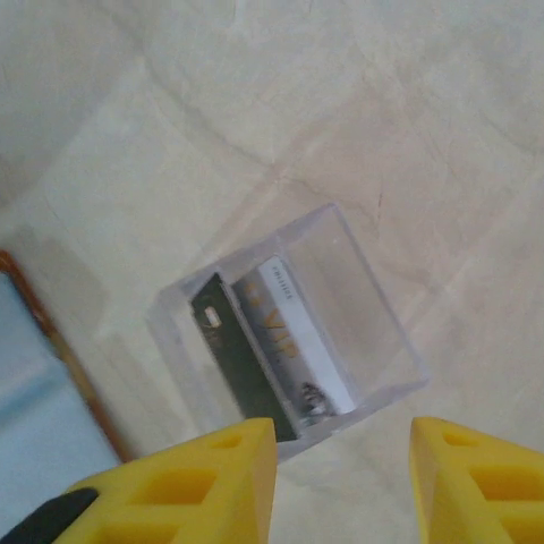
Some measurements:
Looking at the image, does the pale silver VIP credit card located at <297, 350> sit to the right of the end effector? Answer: No
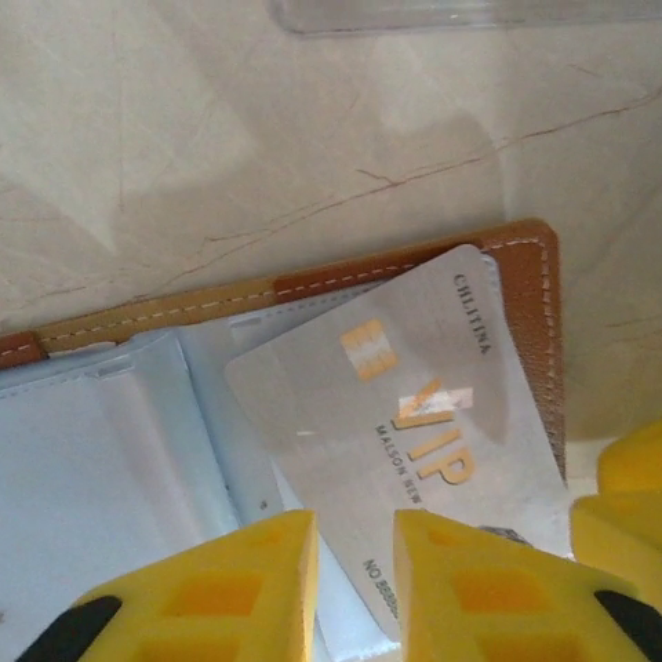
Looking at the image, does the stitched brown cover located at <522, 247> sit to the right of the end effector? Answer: Yes
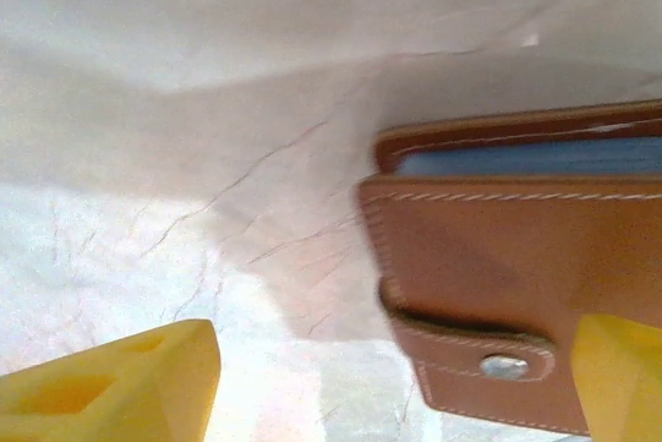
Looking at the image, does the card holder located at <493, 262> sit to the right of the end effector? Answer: Yes
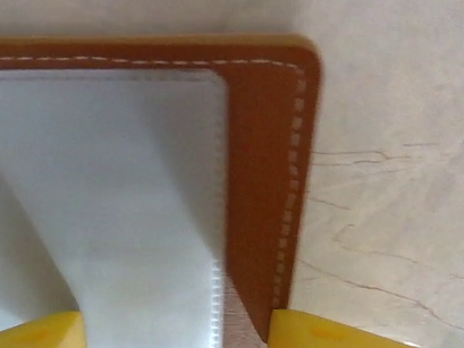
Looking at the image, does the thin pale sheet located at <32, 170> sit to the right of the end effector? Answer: No
